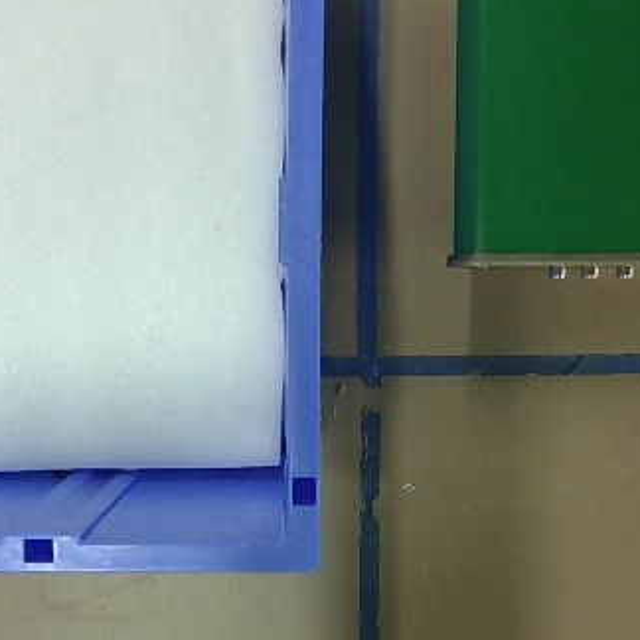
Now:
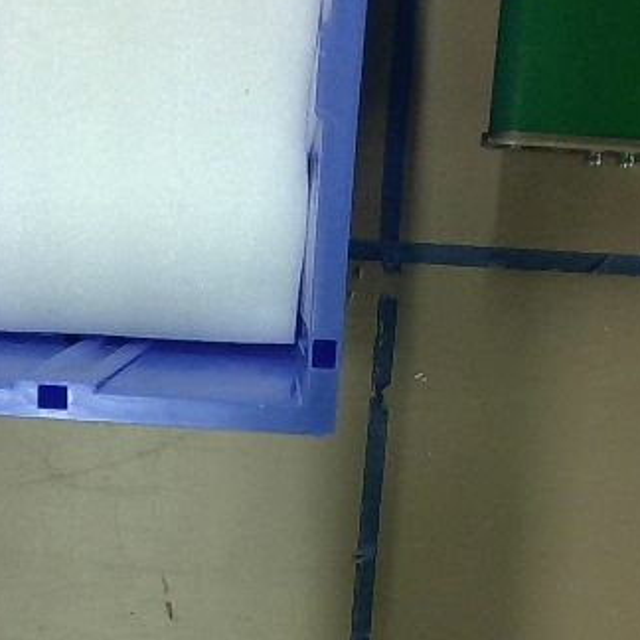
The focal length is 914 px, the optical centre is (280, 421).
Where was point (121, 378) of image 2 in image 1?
[107, 522]
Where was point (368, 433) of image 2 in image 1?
[361, 546]
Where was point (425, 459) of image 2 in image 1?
[420, 568]
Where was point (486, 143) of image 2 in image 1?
[453, 265]
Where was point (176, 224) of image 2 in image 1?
[157, 357]
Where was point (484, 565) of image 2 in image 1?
out of view
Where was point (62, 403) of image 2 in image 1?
[48, 556]
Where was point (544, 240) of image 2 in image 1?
[519, 346]
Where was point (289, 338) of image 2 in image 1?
[274, 460]
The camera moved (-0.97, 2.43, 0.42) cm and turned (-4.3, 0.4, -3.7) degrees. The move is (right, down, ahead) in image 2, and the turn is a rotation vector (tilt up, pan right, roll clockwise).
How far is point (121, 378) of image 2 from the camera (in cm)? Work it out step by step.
Same point in image 1: (107, 522)
Lens distortion: small
Corrected for the turn = (107, 522) rotated by (4.3, -0.4, 3.7) degrees = (97, 442)
Parallax in y = 442 - 378 = 64 px
Pixels from centre = 442 - 421 = 21 px
Depth = (focal length * move down - pixels from centre * move ahead) / parallax = (914 * 2.43 - 21 * 0.42) / 64 = (2221.02 - 8.82) / 64 = 2212.2 / 64 = 34.6 cm
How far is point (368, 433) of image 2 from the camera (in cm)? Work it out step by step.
Same point in image 1: (361, 546)
Lens distortion: small
Corrected for the turn = (361, 546) rotated by (4.3, -0.4, 3.7) degrees = (348, 481)
Parallax in y = 481 - 433 = 48 px
Pixels from centre = 481 - 421 = 60 px
Depth = (focal length * move down - pixels from centre * move ahead) / parallax = (914 * 2.43 - 60 * 0.42) / 48 = (2221.02 - 25.2) / 48 = 2195.82 / 48 = 45.7 cm
